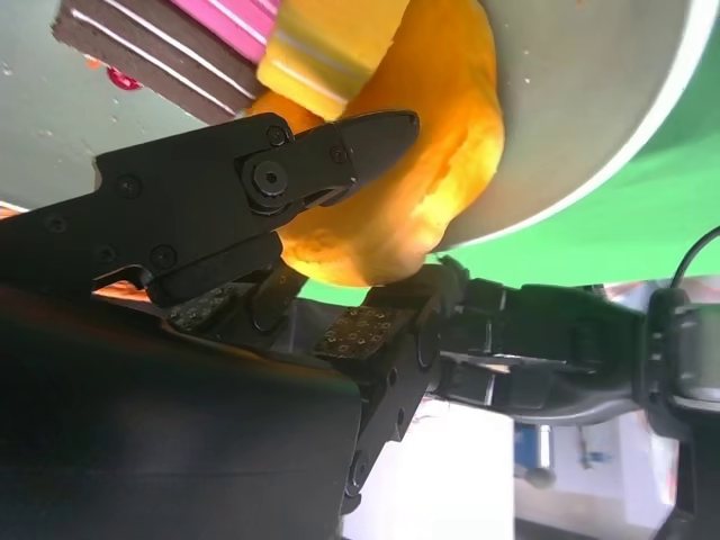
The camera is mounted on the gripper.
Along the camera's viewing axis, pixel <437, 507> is 222.3 centimeters out.
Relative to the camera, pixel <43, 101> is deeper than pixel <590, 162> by 11.5 centimeters.
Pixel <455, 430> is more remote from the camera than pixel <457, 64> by 212.7 centimeters.
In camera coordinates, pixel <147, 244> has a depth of 6.9 centimeters.
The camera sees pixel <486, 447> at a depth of 213.7 centimeters.
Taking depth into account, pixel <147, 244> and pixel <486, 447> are 233.4 centimeters apart.
